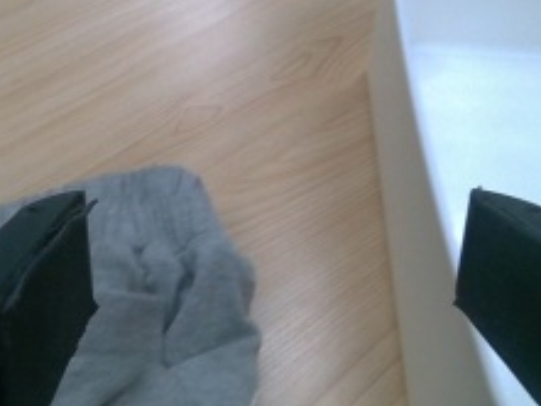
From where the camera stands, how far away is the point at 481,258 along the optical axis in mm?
97

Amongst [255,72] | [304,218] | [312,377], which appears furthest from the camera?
[255,72]

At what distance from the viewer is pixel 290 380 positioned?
0.224 m

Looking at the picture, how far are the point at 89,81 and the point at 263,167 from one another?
121 mm

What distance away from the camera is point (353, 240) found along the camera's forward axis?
264 mm

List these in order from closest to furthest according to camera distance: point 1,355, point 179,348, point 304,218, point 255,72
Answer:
point 1,355, point 179,348, point 304,218, point 255,72

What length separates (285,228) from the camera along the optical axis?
265 millimetres

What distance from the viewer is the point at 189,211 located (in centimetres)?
21.2

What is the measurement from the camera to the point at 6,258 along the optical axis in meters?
0.070

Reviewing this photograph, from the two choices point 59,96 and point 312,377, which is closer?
point 312,377

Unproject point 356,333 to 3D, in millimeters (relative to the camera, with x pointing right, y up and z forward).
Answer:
(37, -57, 238)

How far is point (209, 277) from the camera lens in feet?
0.637

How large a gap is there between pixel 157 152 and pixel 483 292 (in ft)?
0.710

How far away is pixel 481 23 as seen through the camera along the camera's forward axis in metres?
0.334

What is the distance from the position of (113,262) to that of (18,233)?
4.39 inches

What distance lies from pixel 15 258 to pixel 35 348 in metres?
0.013

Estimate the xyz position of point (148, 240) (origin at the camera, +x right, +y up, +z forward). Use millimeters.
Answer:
(-48, -15, 204)

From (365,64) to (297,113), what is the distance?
6.3 centimetres

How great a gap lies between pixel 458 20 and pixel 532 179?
0.353 feet

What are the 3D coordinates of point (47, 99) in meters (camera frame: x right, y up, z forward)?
(-0.132, 0.061, 0.301)

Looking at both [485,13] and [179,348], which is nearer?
[179,348]

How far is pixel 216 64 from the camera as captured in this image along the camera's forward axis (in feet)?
1.071
